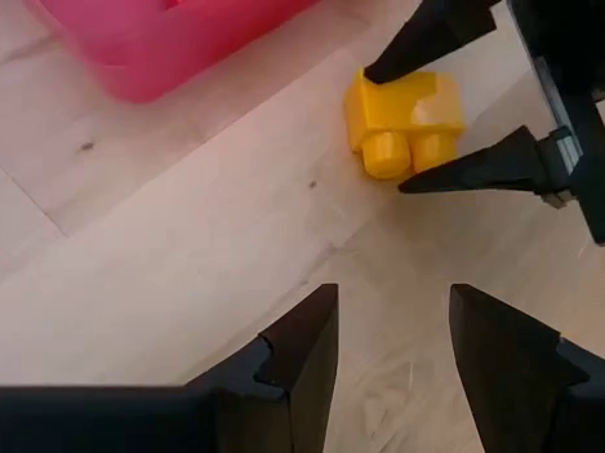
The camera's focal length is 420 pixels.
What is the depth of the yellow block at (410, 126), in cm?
25.5
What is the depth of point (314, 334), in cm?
7.8
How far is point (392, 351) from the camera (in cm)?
24.1
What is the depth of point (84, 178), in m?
0.213
